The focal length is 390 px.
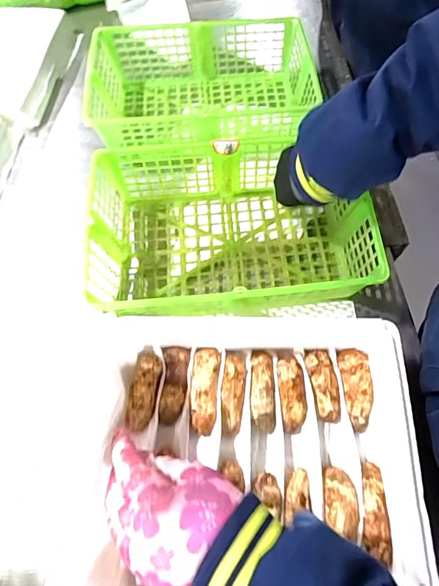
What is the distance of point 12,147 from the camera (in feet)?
2.090

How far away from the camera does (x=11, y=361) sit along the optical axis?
558 millimetres

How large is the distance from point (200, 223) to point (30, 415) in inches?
12.92

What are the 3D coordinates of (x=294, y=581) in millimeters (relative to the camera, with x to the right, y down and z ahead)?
(44, 160, 243)

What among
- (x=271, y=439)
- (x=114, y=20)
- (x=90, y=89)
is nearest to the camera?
(x=271, y=439)

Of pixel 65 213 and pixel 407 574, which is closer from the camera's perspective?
pixel 407 574

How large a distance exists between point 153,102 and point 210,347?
463 millimetres

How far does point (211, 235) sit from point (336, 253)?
18.3 cm

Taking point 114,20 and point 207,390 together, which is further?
point 114,20

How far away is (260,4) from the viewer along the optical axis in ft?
2.510

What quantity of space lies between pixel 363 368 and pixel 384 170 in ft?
0.678

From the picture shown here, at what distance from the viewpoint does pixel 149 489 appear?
0.940 ft

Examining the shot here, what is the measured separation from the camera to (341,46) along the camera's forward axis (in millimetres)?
681

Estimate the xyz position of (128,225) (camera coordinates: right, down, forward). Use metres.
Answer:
(-0.130, -0.100, 0.571)

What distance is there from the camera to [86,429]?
54.0 centimetres

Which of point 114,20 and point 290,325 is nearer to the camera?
point 290,325

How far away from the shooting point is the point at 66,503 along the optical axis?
50.0 centimetres

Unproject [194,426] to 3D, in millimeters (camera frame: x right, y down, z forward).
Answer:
(-22, 126, 406)

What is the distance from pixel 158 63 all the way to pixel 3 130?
27.3 centimetres

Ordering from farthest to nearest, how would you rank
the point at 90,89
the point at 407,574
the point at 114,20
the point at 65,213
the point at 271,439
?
1. the point at 114,20
2. the point at 65,213
3. the point at 90,89
4. the point at 271,439
5. the point at 407,574

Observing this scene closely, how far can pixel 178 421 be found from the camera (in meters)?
0.406

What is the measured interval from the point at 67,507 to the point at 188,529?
28.3 centimetres

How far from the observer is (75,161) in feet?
2.066
